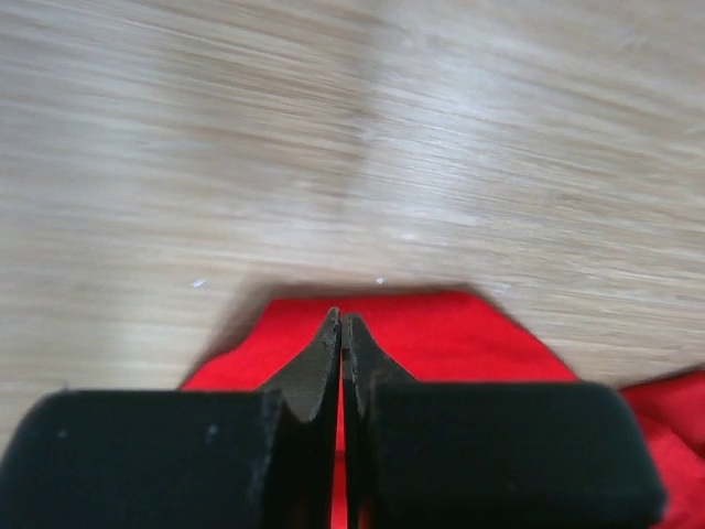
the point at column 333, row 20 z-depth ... 132 millimeters
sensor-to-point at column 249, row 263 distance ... 186 millimeters
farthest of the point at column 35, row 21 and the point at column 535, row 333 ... the point at column 535, row 333
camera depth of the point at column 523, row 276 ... 213 millimeters
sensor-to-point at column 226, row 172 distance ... 158 millimeters
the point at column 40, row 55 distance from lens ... 127 millimeters
